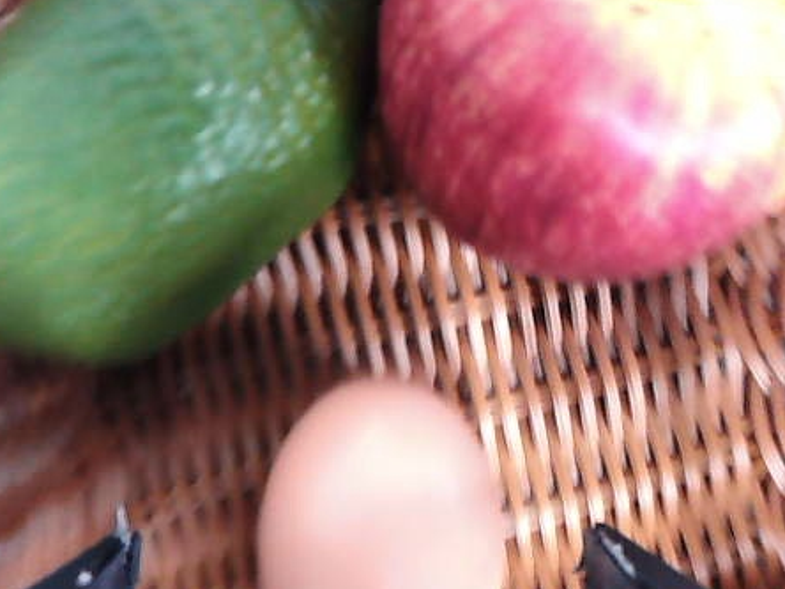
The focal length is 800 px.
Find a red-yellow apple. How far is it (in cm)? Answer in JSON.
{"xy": [603, 101], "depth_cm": 9.1}
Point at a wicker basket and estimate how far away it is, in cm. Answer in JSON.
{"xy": [718, 407], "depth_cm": 16.4}
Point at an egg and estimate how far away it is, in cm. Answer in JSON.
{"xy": [379, 527], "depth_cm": 12.4}
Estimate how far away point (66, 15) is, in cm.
10.4
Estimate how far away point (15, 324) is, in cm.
11.8
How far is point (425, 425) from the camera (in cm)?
12.9
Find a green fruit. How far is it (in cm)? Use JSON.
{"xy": [156, 128], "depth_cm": 10.6}
